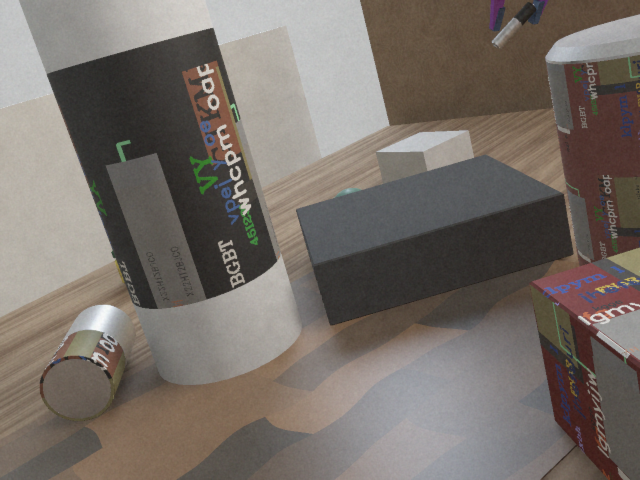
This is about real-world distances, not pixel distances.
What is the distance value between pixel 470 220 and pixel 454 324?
5.5 centimetres

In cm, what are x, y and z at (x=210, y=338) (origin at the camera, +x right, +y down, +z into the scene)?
(-4.9, 4.4, 32.1)

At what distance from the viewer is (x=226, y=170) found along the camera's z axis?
31.2 centimetres

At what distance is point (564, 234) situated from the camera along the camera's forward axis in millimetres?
351

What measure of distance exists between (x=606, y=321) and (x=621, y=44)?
0.10m

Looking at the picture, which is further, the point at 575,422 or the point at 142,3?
the point at 142,3

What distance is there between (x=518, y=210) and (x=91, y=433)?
0.22 metres

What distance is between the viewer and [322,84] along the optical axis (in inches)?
129.66

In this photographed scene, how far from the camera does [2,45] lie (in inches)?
110.64

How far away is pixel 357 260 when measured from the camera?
0.34m

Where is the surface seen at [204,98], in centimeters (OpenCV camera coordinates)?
(-4.9, -6.0, 30.2)

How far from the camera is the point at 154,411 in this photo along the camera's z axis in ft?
1.04

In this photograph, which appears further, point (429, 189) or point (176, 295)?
point (429, 189)

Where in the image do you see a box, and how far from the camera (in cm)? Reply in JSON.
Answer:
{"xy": [431, 235], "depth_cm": 34.4}

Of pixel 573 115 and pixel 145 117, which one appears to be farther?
pixel 145 117

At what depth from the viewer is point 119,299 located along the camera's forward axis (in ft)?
1.59

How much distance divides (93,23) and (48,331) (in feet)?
0.81

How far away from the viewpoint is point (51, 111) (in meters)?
0.67
